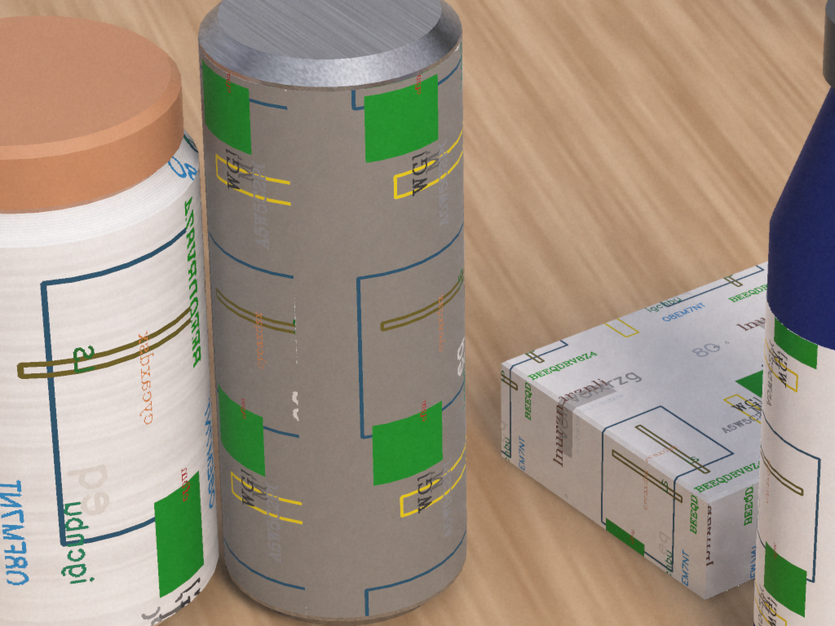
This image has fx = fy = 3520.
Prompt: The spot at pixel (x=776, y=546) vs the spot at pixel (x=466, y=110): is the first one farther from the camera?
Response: No.

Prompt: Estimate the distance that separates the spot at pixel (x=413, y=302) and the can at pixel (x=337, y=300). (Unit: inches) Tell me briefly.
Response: Roughly 0.6 inches in a straight line.

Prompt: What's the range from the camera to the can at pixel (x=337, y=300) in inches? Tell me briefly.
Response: Roughly 27.9 inches.

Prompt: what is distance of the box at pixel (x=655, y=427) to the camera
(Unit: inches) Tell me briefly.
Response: Estimated at 30.4 inches.

